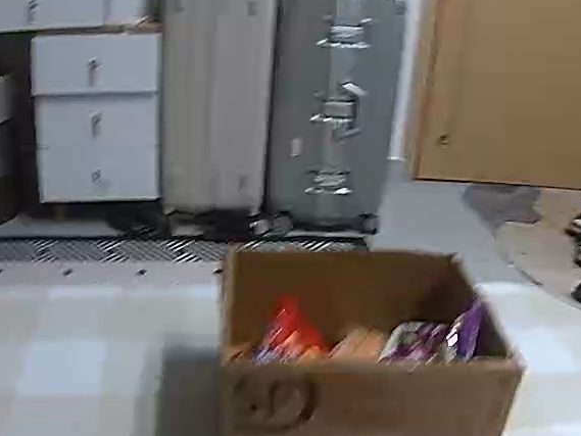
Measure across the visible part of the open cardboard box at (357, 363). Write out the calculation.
True span ≈ 21.3 cm
Edge pixels: (218, 363), (519, 363)
Span in pixels = 519 - 218 = 301 px
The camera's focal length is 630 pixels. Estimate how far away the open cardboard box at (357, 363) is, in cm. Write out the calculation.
Distance from the camera = focal length · true span / span in pixels = 630 · 21.3 / 301 = 44.6 cm
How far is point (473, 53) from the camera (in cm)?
251.9
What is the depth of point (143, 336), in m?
0.632
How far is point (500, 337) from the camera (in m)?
0.479
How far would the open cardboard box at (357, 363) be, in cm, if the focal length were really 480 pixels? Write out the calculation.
Distance from the camera = focal length · true span / span in pixels = 480 · 21.3 / 301 = 34.0 cm
